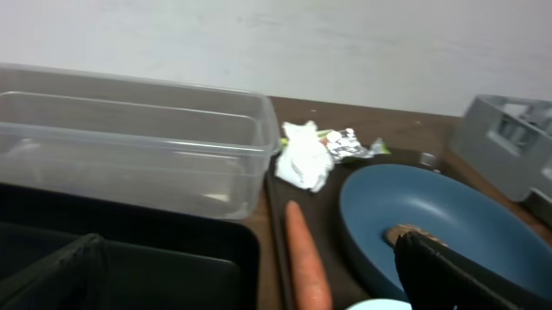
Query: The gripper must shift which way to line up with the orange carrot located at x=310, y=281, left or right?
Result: right
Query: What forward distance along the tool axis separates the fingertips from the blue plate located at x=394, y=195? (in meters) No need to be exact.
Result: 0.23 m
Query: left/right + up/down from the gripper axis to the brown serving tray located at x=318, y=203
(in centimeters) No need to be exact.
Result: 8 cm right, then 16 cm down
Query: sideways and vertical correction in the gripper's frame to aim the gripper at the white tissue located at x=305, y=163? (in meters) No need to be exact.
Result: 0.07 m right, then 0.13 m down
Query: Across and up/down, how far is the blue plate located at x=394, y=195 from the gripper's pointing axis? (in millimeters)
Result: 171 mm right, then 149 mm down
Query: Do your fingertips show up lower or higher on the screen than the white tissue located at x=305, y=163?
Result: lower
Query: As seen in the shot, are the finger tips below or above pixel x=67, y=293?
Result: above
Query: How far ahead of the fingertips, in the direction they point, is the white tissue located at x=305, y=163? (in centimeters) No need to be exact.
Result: 27 cm
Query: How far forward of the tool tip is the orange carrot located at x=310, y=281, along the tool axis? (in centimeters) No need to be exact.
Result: 10 cm
